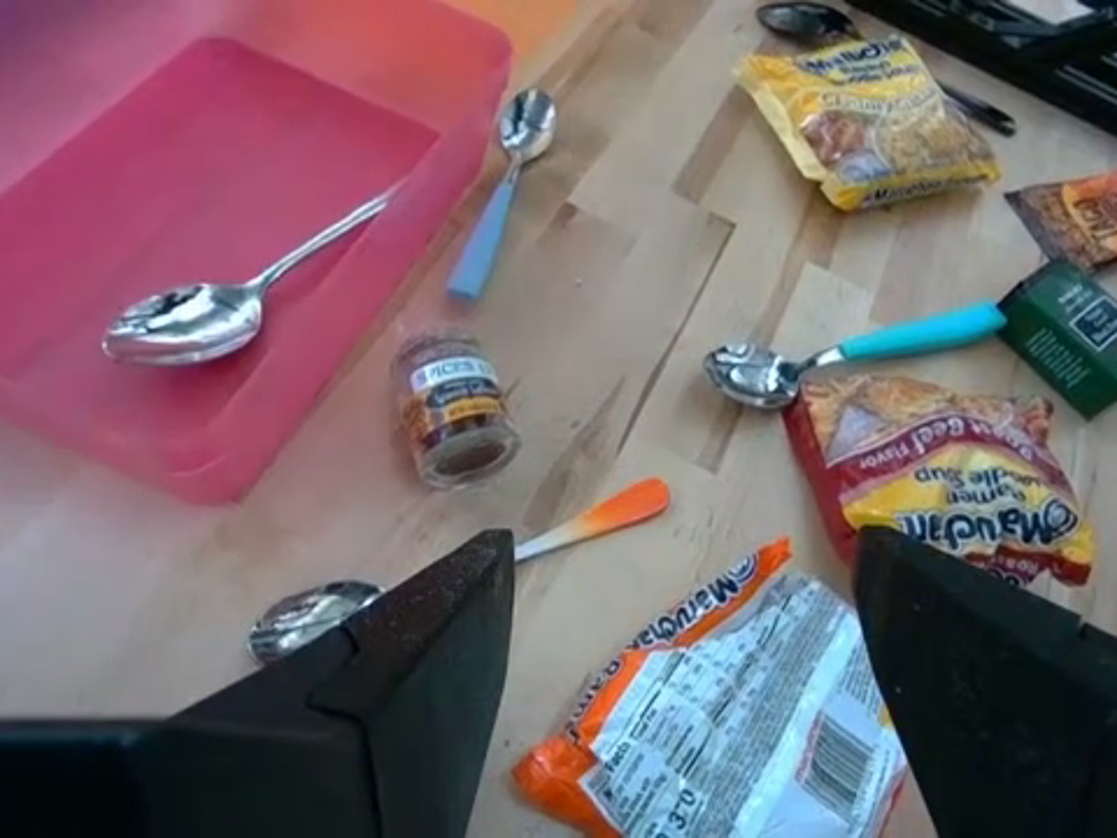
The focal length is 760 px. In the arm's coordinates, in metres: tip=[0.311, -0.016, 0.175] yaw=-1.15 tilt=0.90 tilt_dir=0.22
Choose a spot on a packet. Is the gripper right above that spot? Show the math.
Packet: pixel (873, 136)
Going straight down, the gripper lands at: (524, 739)
Gap right in the image ≈ 0.181 m
Gap up in the image ≈ 0.328 m
Image right, in the arm's axes = (cos(yaw), sin(yaw)) = (cos(-1.15), sin(-1.15)) = (0.408, -0.913)
Image up, in the arm's axes = (-sin(yaw), cos(yaw)) = (0.913, 0.408)
Move = gap right * image right + gap up * image up = 0.181 * (0.408, -0.913) + 0.328 * (0.913, 0.408) = (0.373, -0.031) m
Goal = tip + move = (0.311, -0.016) + (0.373, -0.031) = (0.684, -0.047) m
Distance to move = sqrt(0.373^2 + (-0.031)^2) = 0.374 m
Lined up (within 0.02 m)? 0.374 >= 0.02, so no
